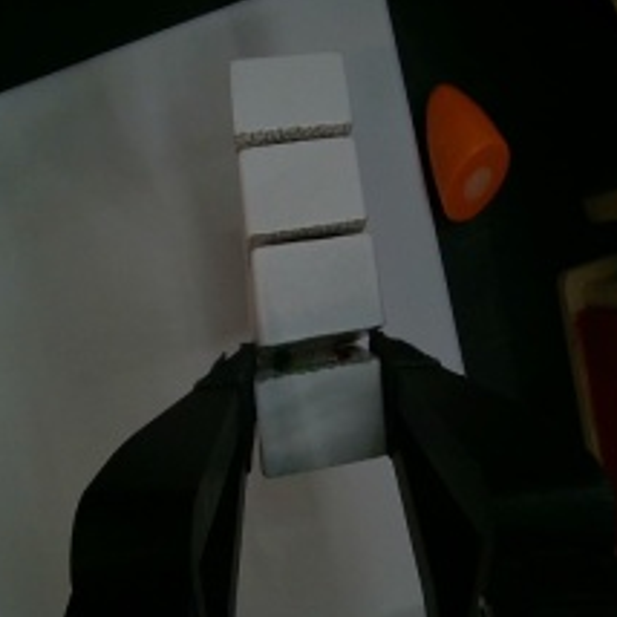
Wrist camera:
Operator: camera to the point seen at <96, 283> distance pls
(Unit: cm)
Robot: about 18.2 cm
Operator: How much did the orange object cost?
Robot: Can't tell from the photo.
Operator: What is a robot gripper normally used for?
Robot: It is used for grasping and moving objects.
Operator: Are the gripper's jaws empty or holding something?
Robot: They are holding a white block.
Operator: What distance is there between pixel <456, 67> and pixel <523, 335>, in cm?
Robot: about 9.5 cm
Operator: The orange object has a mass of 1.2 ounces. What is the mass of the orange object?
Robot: 1.2 ounces
Operator: Measure the straight-line distance from pixel <379, 583> to pixel <12, 416>. (Unit: cm)
Robot: about 16.0 cm
Operator: Measure the orange wedge seen at <468, 139> to the point seen at <96, 283>, straight line. (Unit: cm)
Robot: about 15.7 cm
